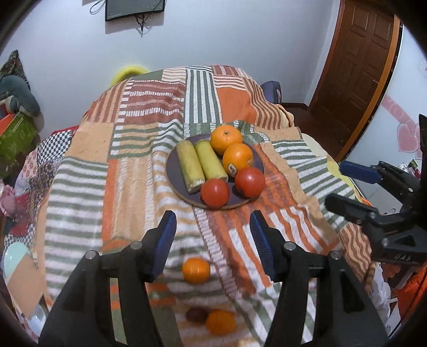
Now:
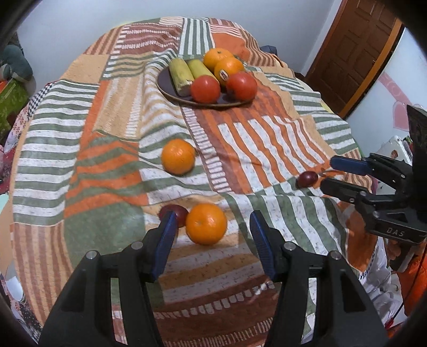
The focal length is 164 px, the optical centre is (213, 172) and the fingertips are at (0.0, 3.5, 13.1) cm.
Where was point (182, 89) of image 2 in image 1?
[192, 189]
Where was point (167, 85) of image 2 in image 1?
[177, 180]
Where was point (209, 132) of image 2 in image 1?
[221, 240]
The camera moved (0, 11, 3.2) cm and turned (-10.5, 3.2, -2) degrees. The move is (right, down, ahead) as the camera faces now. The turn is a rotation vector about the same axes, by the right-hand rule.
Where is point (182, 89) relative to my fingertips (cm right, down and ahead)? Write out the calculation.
Same point in image 1: (192, 189)
Lens distortion: too large to triangulate
Depth ≈ 23.3 cm
Right of the camera ≈ -5.0 cm
Down from the camera ≈ -13.1 cm
From the fingertips = (right, down, depth) − fingertips = (-5.0, -13.1, 23.3) − (0.0, 3.5, 13.1) = (-5.0, -16.6, 10.2) cm
Would closing now pinch that exact spot? no
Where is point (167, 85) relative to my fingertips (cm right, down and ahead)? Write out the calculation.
Same point in image 1: (177, 180)
Lens distortion: too large to triangulate
Depth ≈ 25.2 cm
Right of the camera ≈ -8.1 cm
Down from the camera ≈ -15.3 cm
From the fingertips = (right, down, depth) − fingertips = (-8.1, -15.3, 25.2) − (0.0, 3.5, 13.1) = (-8.1, -18.8, 12.1) cm
Would closing now pinch that exact spot? no
